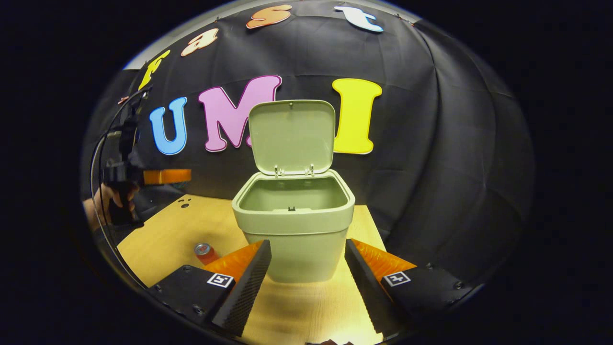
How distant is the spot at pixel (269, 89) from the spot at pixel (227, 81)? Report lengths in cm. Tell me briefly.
About 18.1 cm.
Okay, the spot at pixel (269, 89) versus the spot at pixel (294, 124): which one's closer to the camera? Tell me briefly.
The spot at pixel (294, 124) is the nearer one.
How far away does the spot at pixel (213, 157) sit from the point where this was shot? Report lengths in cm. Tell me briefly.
Close to 58.9 cm.
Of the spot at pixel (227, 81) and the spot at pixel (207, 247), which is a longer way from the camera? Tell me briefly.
The spot at pixel (227, 81) lies farther out.
